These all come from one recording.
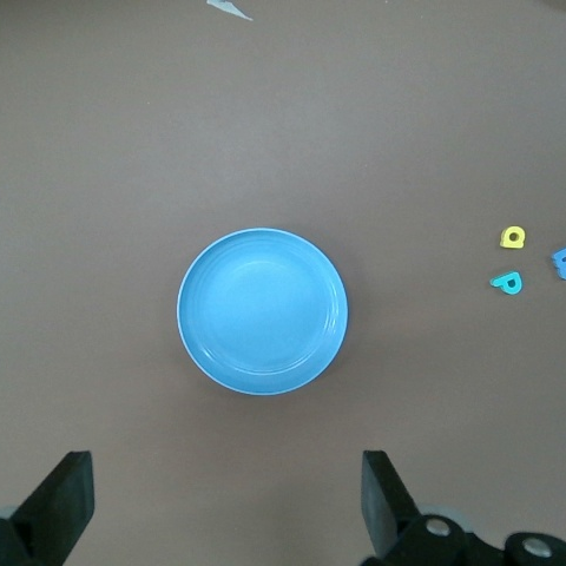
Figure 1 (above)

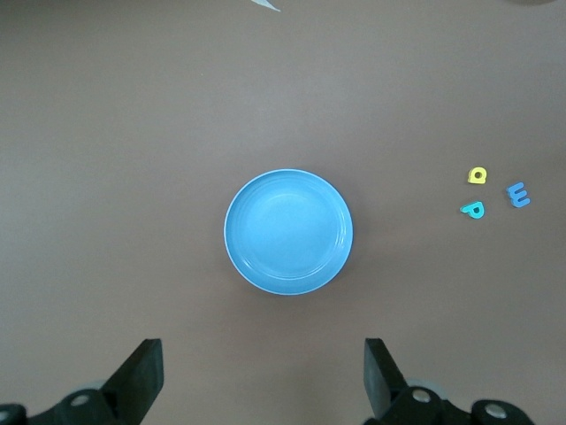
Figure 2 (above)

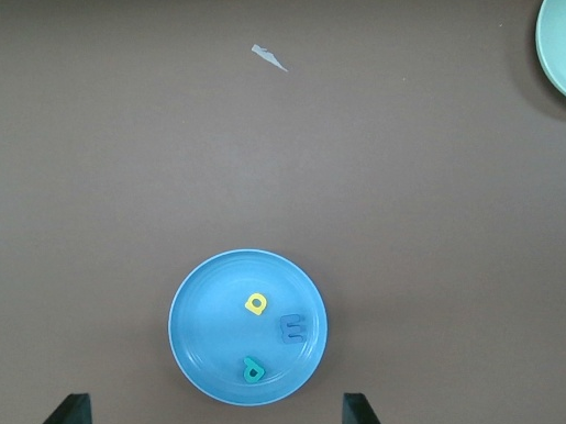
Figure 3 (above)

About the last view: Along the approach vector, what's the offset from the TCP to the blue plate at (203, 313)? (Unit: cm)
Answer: approx. 38.0 centimetres
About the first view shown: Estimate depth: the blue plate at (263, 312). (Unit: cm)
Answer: approx. 54.9 centimetres
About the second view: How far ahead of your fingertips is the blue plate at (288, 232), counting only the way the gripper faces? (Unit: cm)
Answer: approx. 38.3 centimetres
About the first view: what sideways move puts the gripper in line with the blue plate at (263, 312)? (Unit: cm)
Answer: 1.7 centimetres right
